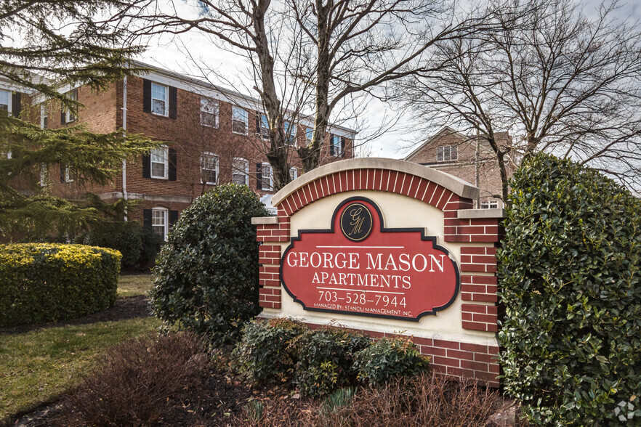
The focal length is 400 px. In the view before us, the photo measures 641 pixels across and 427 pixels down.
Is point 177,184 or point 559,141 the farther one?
point 177,184

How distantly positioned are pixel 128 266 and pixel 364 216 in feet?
46.3

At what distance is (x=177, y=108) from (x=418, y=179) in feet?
55.5

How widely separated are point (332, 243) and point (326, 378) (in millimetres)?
1509

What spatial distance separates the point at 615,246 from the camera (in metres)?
2.84

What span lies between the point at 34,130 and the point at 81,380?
761 cm

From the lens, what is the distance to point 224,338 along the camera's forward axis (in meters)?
5.02

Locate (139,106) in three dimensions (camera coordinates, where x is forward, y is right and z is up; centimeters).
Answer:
(1731, -778, 462)

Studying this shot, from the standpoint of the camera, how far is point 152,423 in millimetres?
3432

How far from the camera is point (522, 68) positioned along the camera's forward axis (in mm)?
13602

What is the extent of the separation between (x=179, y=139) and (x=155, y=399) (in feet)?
54.5

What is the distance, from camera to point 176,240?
5.53m

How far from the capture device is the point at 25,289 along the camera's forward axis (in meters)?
7.18

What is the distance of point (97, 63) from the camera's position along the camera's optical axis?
8641 millimetres

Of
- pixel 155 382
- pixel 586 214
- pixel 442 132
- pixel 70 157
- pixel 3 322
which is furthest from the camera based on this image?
pixel 442 132

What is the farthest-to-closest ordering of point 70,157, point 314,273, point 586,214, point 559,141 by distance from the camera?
point 559,141
point 70,157
point 314,273
point 586,214

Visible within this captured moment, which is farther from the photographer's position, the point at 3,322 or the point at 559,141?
the point at 559,141

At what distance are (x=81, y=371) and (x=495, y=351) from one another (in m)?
4.91

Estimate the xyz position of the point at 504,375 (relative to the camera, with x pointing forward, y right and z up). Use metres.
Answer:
(3.49, 1.59, -1.40)

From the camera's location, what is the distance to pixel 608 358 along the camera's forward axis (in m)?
2.73

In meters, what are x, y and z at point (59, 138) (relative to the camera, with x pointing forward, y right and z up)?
(9.84, -6.38, 1.84)

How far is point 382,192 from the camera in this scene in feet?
14.3

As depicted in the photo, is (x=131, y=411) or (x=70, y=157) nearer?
(x=131, y=411)
